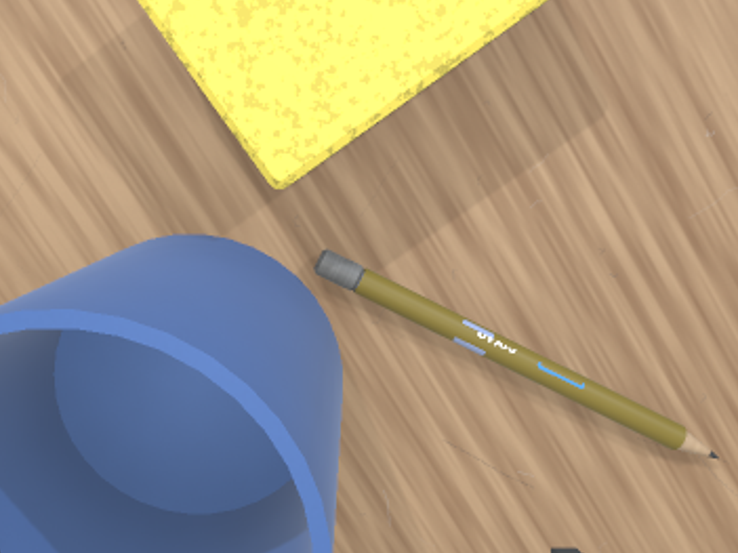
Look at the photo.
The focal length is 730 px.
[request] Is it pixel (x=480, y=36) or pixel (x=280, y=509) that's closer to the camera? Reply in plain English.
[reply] Between pixel (x=480, y=36) and pixel (x=280, y=509), the lens is nearest to pixel (x=480, y=36).
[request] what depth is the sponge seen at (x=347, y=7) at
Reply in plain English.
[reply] The sponge seen at (x=347, y=7) is at a depth of 163mm.
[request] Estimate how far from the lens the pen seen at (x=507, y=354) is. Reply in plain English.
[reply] By my estimate, the pen seen at (x=507, y=354) is 200mm from the camera.
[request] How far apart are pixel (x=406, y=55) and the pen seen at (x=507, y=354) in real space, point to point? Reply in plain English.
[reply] The direct distance between pixel (x=406, y=55) and the pen seen at (x=507, y=354) works out to 84mm.
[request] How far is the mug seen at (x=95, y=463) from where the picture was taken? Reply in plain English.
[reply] The mug seen at (x=95, y=463) lies at roughly 208mm from the camera.
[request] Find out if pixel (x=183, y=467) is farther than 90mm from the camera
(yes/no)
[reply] Yes.
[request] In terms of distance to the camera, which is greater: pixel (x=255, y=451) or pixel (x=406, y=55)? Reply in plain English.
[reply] Of the two, pixel (x=255, y=451) and pixel (x=406, y=55), the farther is pixel (x=255, y=451).
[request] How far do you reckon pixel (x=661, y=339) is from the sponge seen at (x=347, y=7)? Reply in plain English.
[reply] The sponge seen at (x=347, y=7) lies at a distance from pixel (x=661, y=339) of about 124mm.
